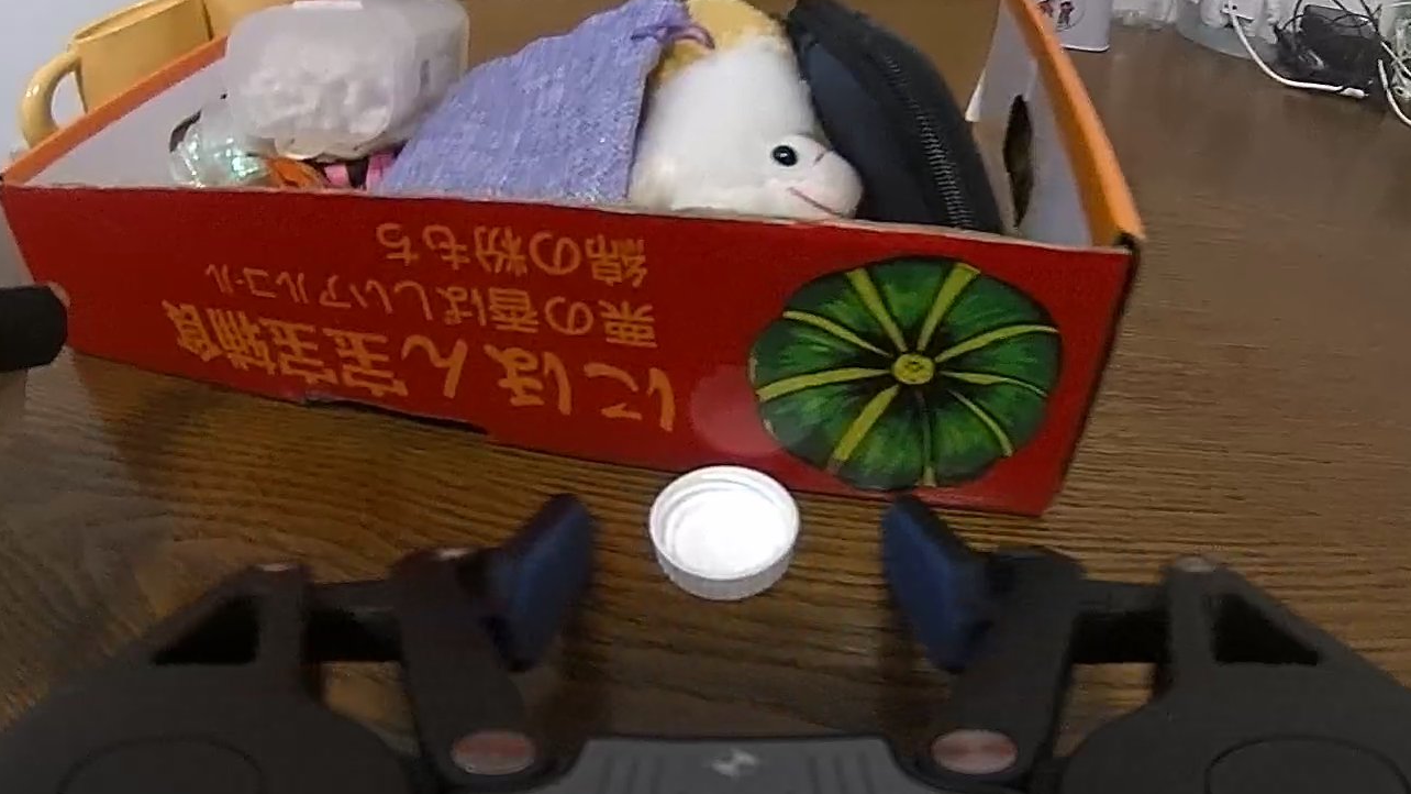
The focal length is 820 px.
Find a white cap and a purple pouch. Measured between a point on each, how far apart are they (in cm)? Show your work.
White cap: pixel (721, 525), depth ≈ 16.2 cm
Purple pouch: pixel (544, 122), depth ≈ 23.7 cm
Gap across the image ≈ 11.5 cm
Depth gap = 23.7 − 16.2 = 7.5 cm
Straight-line distance = √(gap across the image² + depth gap²) = √(11.5² + 7.5²) = 13.7 cm
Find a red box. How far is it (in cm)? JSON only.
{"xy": [623, 337], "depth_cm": 16.1}
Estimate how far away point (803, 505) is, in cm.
17.8
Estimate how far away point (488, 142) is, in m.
0.238
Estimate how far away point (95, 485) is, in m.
0.176
